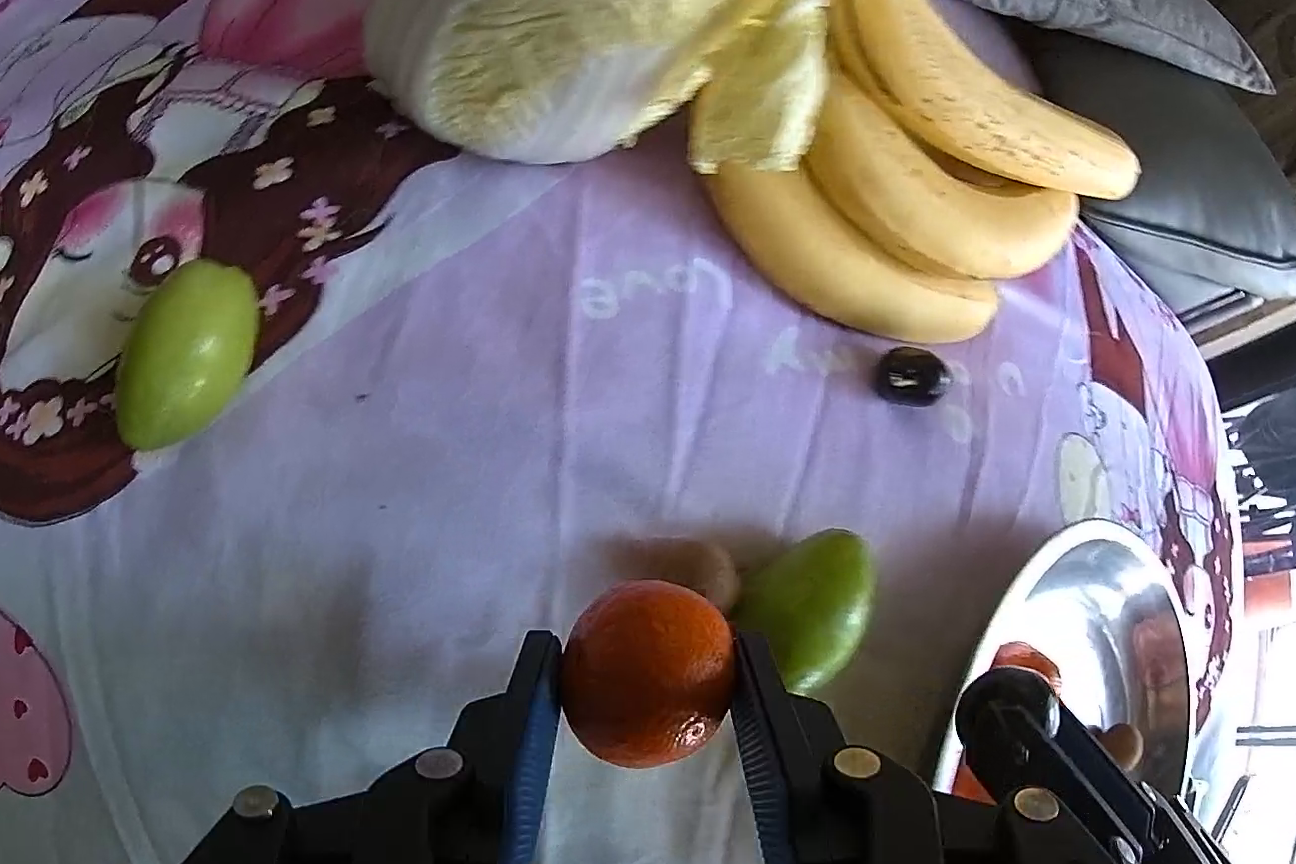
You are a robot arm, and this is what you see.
In camera coordinates, the steel bowl has a depth of 23.1 cm.
Side to side, the width of the orange at [650, 669] is about 3.1 cm.
By my estimate, the orange at [650, 669] is 10.2 cm from the camera.
